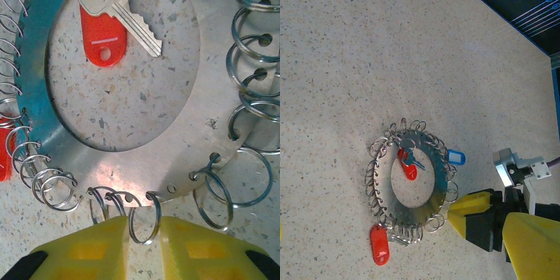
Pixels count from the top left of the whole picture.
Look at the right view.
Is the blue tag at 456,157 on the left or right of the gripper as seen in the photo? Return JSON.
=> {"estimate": "right"}
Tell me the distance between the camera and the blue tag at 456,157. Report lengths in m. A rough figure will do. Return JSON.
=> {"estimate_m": 0.38}
